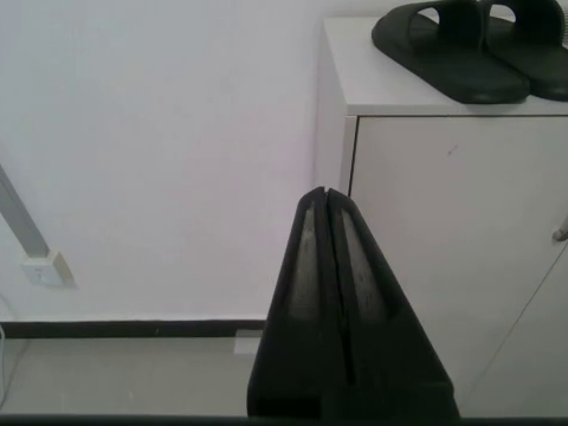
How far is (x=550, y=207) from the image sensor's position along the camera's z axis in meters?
0.42

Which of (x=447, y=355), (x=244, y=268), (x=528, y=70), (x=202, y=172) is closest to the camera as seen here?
(x=528, y=70)

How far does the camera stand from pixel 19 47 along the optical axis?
2.007 feet

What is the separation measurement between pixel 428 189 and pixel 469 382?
19.62 inches

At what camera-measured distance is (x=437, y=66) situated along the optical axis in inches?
14.40

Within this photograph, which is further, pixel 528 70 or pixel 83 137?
pixel 83 137

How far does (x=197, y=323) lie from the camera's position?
41.16 inches

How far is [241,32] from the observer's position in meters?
0.61

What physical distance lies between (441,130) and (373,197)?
92 millimetres

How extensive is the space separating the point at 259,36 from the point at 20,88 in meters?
0.41

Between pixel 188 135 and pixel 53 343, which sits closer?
pixel 188 135

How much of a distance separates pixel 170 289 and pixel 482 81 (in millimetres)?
845

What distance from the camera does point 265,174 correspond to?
75.5 cm

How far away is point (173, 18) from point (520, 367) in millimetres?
831

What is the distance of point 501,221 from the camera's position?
1.419 ft

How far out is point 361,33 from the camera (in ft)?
1.65

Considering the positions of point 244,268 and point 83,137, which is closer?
point 83,137

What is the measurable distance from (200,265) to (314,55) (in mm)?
543

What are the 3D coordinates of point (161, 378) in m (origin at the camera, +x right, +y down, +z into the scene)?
(-0.325, 0.437, 1.012)

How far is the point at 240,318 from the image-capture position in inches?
41.44

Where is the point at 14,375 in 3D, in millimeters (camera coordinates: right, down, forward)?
(-712, 431, 1015)

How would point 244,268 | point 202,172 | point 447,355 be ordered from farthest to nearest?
point 244,268 → point 202,172 → point 447,355

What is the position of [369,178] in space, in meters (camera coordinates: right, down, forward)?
(0.085, -0.035, 0.382)
